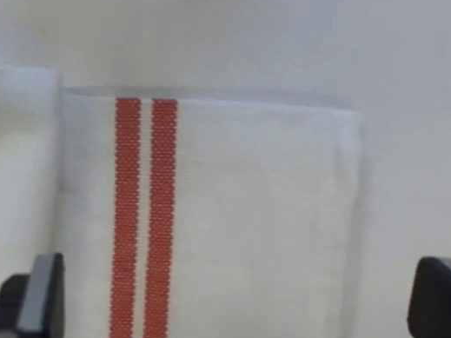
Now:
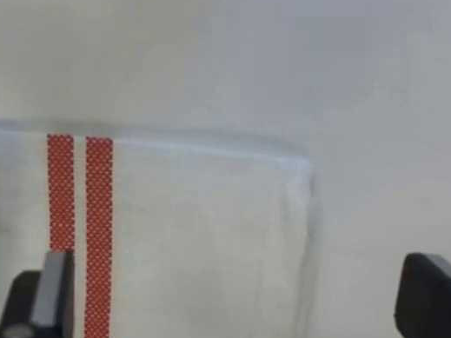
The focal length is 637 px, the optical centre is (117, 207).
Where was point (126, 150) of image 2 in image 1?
[189, 109]
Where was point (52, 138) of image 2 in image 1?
[120, 101]
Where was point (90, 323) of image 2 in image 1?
[152, 277]
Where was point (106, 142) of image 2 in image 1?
[171, 102]
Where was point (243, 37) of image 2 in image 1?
[296, 3]
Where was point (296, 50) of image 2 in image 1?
[344, 13]
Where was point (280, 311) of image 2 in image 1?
[333, 257]
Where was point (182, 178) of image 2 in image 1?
[241, 134]
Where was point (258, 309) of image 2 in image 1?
[312, 256]
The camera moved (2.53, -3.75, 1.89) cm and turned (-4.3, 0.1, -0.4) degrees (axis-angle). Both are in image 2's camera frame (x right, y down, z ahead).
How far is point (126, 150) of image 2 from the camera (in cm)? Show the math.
Match in image 1: (189, 109)
Lens distortion: small
With the camera's turn undone = (189, 109) rotated by (4.3, -0.1, 0.4) degrees = (190, 60)
Disparity in y = 60 - 150 = -90 px
Pixels from centre = 60 - 207 = -147 px
Depth = (focal length × move down - pixels from centre × move ahead) / disparity = (637 × (-3.75) - (-147) × 1.89) / (-90) = (-2388.75 - (-277.83)) / (-90) = -2110.92 / (-90) = 23.5 cm
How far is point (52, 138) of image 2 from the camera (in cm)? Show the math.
Match in image 1: (120, 101)
Lens distortion: small
With the camera's turn undone = (120, 101) rotated by (4.3, -0.1, 0.4) degrees = (120, 51)
Disparity in y = 51 - 138 = -87 px
Pixels from centre = 51 - 207 = -156 px
Depth = (focal length × move down - pixels from centre × move ahead) / disparity = (637 × (-3.75) - (-156) × 1.89) / (-87) = (-2388.75 - (-294.84)) / (-87) = -2093.91 / (-87) = 24.1 cm
